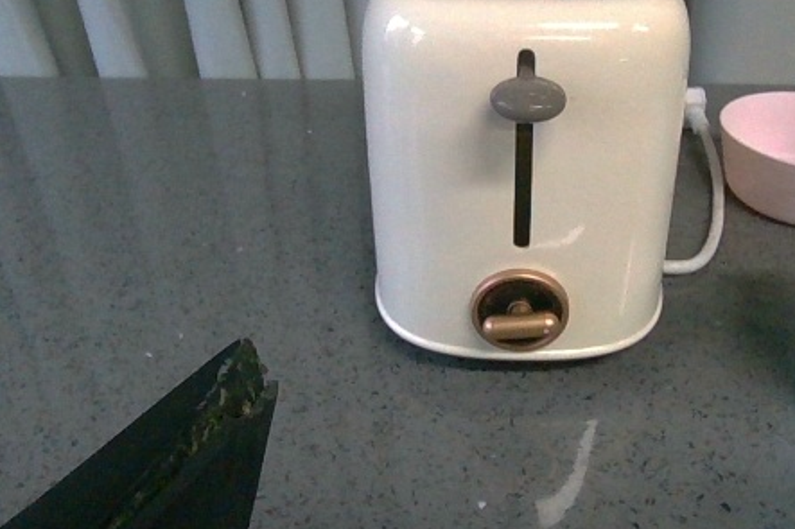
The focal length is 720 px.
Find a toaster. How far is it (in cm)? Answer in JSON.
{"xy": [524, 90], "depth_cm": 22.4}
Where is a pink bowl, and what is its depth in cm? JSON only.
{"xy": [792, 165], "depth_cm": 39.4}
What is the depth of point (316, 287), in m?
0.371
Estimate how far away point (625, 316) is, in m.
0.299
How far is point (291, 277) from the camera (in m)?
0.379
